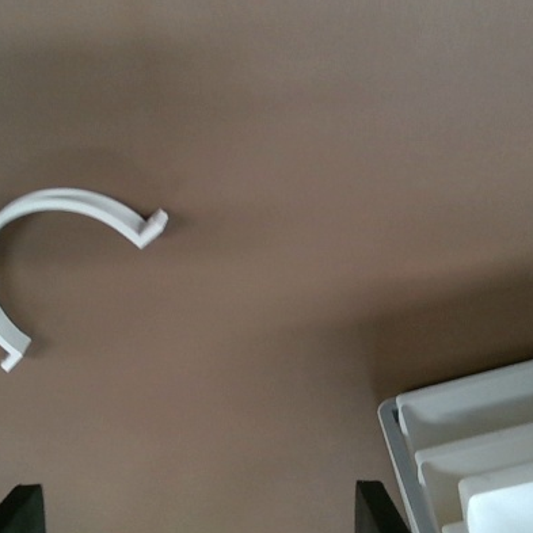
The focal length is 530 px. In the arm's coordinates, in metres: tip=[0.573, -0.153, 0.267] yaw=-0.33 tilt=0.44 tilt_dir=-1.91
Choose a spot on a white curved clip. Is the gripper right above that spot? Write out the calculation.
White curved clip: at (71, 200)
Spot straight below the gripper: (221, 197)
Gap right in the image ≈ -0.111 m
Gap up in the image ≈ 0.004 m
Image right, in the arm's axes = (cos(yaw), sin(yaw)) = (cos(-0.33), sin(-0.33)) = (0.946, -0.324)
Image up, in the arm's axes = (-sin(yaw), cos(yaw)) = (0.324, 0.946)
Move = gap right × image right + gap up × image up = -0.111 × (0.946, -0.324) + 0.004 × (0.324, 0.946) = (-0.104, 0.040) m
Target = tip + move = (0.573, -0.153) + (-0.104, 0.040) = (0.469, -0.113) m
Length of the move = √((-0.104)² + 0.040²) = 0.111 m
Lined up (within 0.02 m)? 0.111 ≥ 0.02, so no
